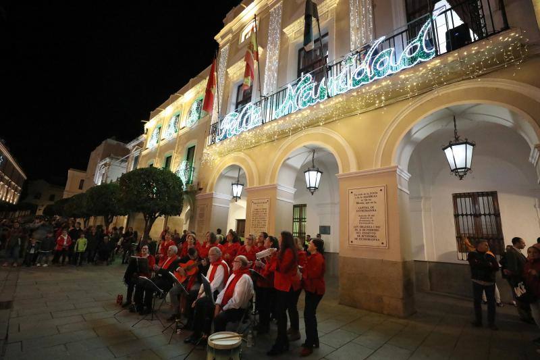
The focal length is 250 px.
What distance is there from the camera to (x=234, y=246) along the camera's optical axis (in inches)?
238

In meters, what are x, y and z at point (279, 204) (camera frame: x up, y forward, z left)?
(-0.82, 8.29, -0.32)

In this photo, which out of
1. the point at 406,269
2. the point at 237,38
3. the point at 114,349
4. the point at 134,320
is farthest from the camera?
the point at 237,38

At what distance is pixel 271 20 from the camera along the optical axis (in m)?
11.3

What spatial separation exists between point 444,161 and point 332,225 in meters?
4.70

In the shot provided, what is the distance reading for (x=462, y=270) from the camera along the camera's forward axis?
7648 mm

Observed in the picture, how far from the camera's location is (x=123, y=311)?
512 cm

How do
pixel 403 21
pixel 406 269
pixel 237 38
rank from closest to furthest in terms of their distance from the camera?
pixel 406 269 < pixel 403 21 < pixel 237 38

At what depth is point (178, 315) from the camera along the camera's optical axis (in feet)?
14.6

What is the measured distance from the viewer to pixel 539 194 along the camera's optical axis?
687 centimetres

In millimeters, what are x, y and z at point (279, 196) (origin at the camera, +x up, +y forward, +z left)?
(-535, 8297, -301)

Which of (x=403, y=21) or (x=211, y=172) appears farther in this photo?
(x=211, y=172)

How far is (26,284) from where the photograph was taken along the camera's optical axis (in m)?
6.81

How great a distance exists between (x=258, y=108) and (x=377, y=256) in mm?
6575

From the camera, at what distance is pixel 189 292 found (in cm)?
443

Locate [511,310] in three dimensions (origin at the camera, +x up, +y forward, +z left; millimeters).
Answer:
(-3140, 6059, -5832)

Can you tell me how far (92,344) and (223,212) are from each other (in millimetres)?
7467

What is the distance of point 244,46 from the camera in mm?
12570

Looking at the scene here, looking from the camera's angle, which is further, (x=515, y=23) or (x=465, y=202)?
(x=465, y=202)

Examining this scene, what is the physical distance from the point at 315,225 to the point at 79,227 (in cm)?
1051

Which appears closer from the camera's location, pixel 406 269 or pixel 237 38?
pixel 406 269

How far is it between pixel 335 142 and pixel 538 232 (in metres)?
5.88

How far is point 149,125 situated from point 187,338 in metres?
19.6
